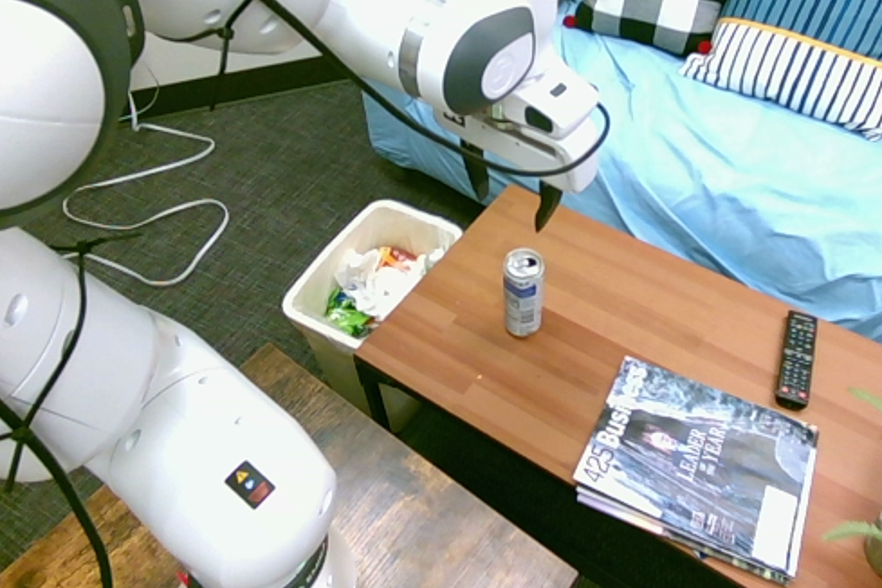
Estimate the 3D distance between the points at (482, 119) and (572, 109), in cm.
12.1
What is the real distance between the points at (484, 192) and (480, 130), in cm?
10.9
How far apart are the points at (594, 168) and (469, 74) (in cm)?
21.5
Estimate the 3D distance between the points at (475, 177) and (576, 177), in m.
0.168
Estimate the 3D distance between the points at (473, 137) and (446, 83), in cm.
22.0
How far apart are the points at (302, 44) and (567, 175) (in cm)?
38.0
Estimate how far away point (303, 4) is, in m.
0.371
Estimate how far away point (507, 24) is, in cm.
57.6
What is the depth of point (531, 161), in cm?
75.1
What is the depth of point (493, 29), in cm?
56.6
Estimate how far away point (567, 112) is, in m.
0.674
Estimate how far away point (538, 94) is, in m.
0.679
